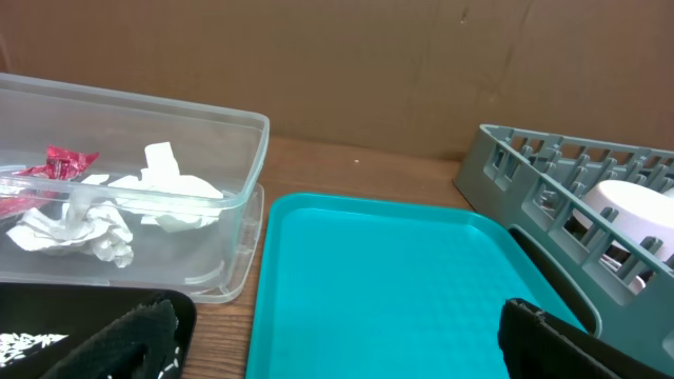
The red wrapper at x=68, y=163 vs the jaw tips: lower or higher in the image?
higher
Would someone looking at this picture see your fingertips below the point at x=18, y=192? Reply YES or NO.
YES
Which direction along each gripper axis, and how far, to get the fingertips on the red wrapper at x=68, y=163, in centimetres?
left 27.7, down 5.7, forward 25.4
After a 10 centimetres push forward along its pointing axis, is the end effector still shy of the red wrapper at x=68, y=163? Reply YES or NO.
YES
